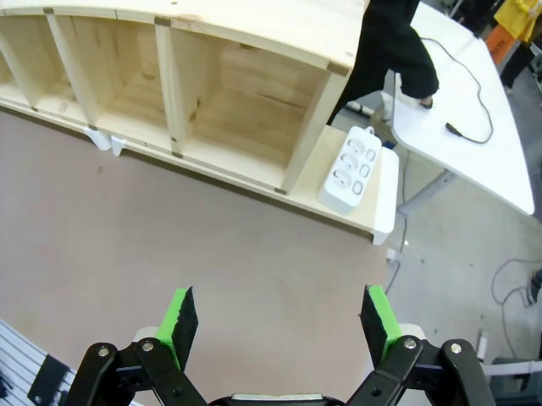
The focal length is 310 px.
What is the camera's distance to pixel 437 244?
1693mm

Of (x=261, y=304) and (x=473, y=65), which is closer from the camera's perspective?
(x=261, y=304)

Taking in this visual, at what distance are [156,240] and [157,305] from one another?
113mm

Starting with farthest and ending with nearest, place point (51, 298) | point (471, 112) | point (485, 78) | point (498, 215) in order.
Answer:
point (498, 215)
point (485, 78)
point (471, 112)
point (51, 298)

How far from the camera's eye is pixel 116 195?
524 mm

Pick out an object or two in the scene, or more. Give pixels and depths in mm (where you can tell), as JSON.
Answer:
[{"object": "white side table", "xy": [506, 169], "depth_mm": 804}, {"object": "cable", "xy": [453, 129]}]

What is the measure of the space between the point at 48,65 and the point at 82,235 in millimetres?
383

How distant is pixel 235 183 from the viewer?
20.65 inches

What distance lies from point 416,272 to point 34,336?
172.8cm

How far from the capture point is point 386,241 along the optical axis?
0.587 metres

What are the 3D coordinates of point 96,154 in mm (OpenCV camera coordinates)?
(-354, -112, 548)

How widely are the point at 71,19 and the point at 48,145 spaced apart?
1.094ft

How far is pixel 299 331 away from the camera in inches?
19.22

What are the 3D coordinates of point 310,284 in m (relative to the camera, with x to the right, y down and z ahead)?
(0.068, 0.132, 0.524)

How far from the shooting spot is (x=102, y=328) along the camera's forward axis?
42.7 cm

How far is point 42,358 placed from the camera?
48.0cm

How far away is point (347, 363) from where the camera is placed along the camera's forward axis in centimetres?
47.8
